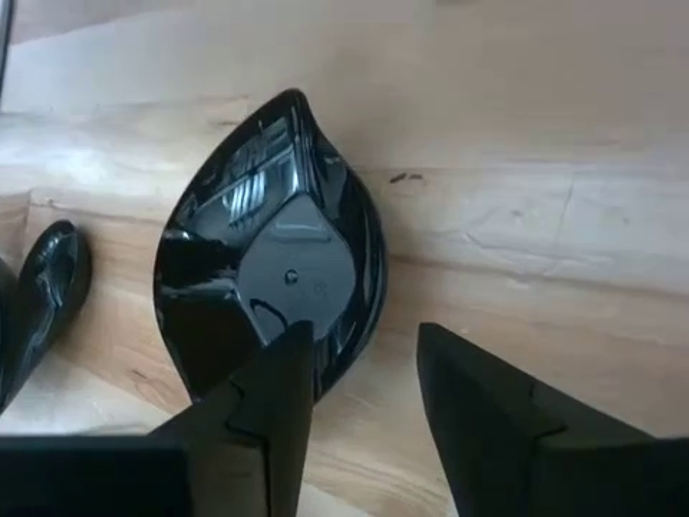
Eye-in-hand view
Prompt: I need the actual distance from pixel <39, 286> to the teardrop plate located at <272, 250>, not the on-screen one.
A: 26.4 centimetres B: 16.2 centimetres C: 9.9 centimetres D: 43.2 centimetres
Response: B

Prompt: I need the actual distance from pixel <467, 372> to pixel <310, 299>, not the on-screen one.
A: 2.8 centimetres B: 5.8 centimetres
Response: B

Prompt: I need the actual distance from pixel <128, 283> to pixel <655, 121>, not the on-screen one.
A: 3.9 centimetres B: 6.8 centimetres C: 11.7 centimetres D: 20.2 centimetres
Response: D

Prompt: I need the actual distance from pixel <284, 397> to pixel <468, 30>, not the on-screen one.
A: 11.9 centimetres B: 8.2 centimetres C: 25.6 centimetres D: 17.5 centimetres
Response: A

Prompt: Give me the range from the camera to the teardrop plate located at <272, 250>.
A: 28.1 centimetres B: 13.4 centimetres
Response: B

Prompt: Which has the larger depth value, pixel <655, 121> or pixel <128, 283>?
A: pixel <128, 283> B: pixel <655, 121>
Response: A

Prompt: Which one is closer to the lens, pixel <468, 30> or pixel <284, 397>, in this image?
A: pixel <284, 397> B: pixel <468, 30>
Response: A

